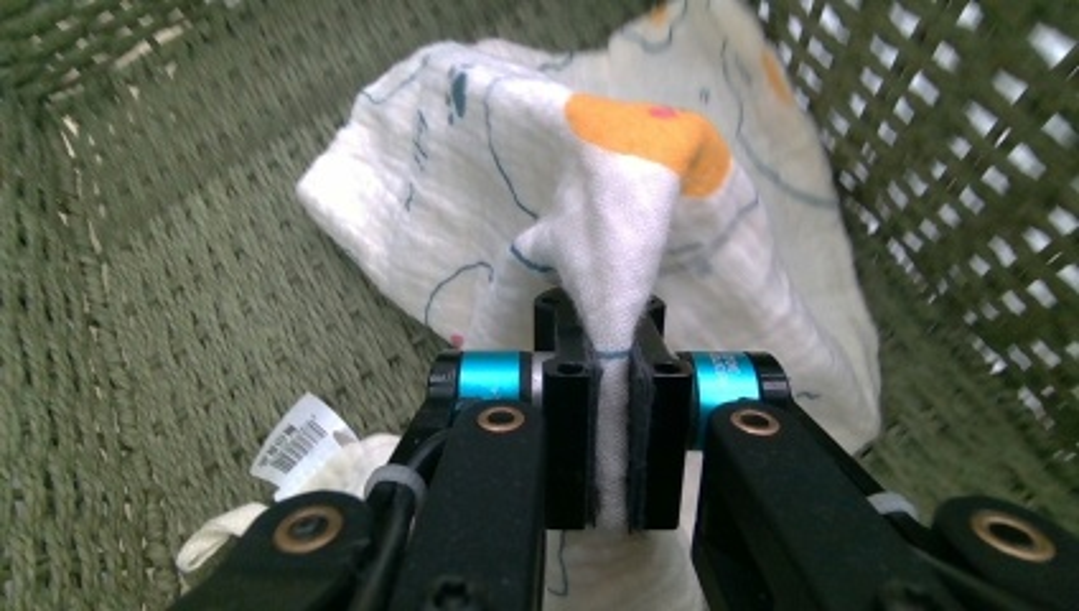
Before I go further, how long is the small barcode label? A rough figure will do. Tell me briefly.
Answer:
Probably 34 mm.
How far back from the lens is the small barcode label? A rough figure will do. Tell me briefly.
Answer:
182 mm from the camera.
